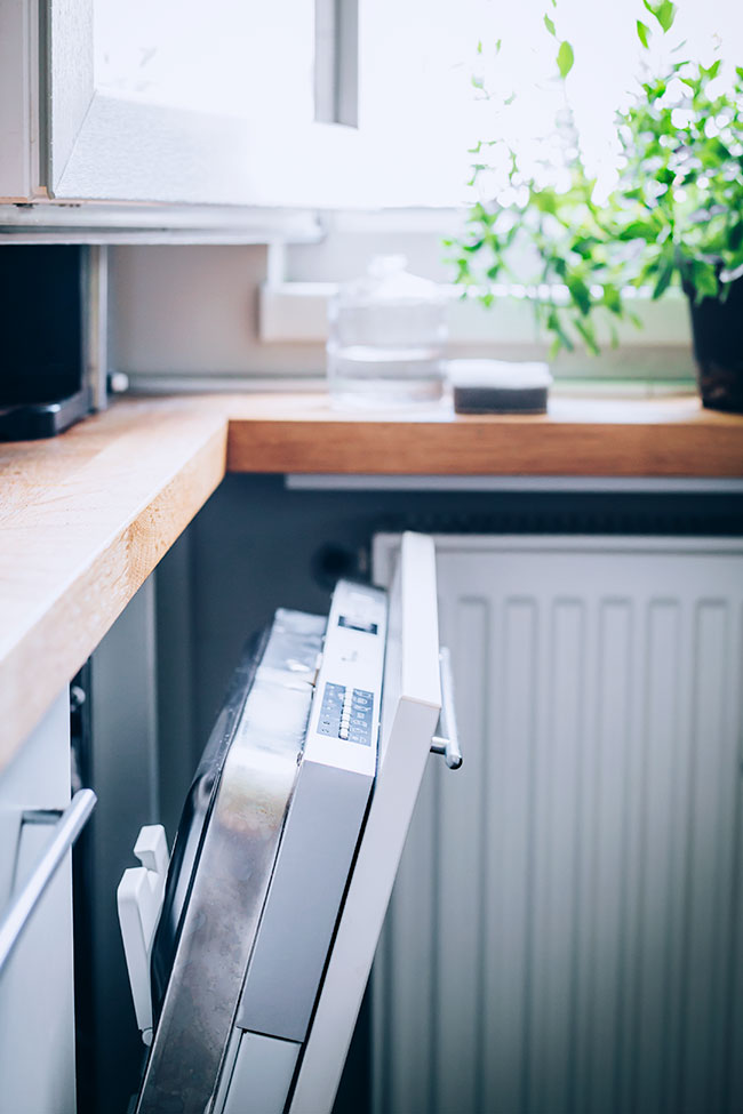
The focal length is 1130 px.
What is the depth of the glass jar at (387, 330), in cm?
113.2
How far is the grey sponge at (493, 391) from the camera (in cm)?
100.5
